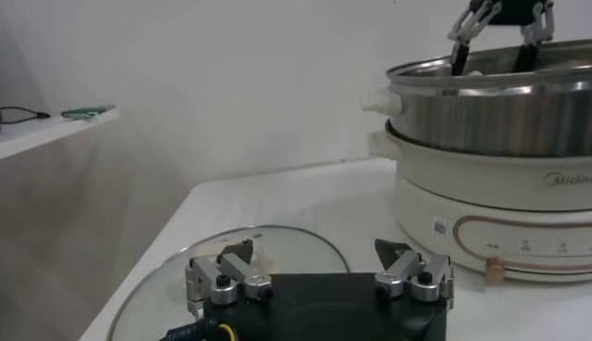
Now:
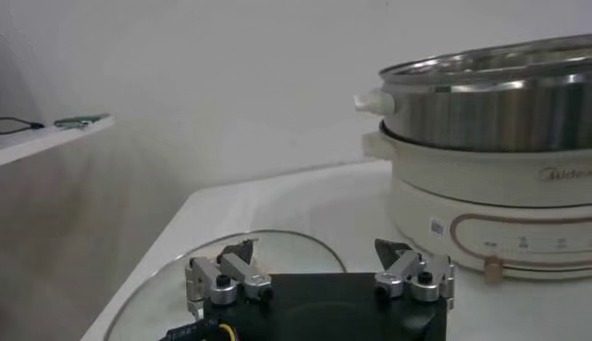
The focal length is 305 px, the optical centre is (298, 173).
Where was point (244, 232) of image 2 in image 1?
[248, 226]
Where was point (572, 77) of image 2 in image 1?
[579, 84]
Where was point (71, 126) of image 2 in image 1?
[78, 117]
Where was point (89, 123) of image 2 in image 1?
[95, 115]
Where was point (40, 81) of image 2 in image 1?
[45, 71]
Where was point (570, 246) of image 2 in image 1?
[571, 250]
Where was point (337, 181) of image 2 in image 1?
[340, 178]
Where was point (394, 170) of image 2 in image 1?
[399, 170]
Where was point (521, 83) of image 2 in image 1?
[529, 89]
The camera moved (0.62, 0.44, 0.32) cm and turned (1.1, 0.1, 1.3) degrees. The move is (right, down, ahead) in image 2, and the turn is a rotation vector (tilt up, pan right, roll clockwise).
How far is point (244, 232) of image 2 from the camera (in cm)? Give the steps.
Match in image 1: (248, 226)
Lens distortion: small
Without the rotation = (248, 226) rotated by (-1.1, -0.1, -1.3) degrees = (249, 233)
Disparity in x = 249 - 244 = 5 px, too small to triangulate
Estimated depth: about 50.9 cm
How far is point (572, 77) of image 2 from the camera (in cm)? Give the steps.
Match in image 1: (579, 84)
Lens distortion: small
Without the rotation = (579, 84) rotated by (-1.1, -0.1, -1.3) degrees = (574, 84)
Disparity in y = 84 - 77 = 7 px, too small to triangulate
Estimated depth: about 23.0 cm
